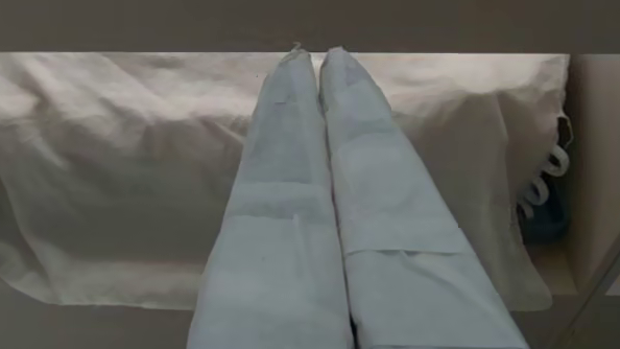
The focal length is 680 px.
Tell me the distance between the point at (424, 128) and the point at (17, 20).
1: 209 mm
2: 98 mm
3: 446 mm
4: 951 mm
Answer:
3
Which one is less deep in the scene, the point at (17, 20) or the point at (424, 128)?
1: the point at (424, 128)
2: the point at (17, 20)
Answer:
2
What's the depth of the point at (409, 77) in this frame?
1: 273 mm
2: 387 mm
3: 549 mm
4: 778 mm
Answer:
4
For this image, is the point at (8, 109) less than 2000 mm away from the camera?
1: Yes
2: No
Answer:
1
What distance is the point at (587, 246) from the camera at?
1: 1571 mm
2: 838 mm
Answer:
2
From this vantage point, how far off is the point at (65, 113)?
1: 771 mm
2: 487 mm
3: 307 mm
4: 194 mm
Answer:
1
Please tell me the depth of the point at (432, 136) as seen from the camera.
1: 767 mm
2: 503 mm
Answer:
1
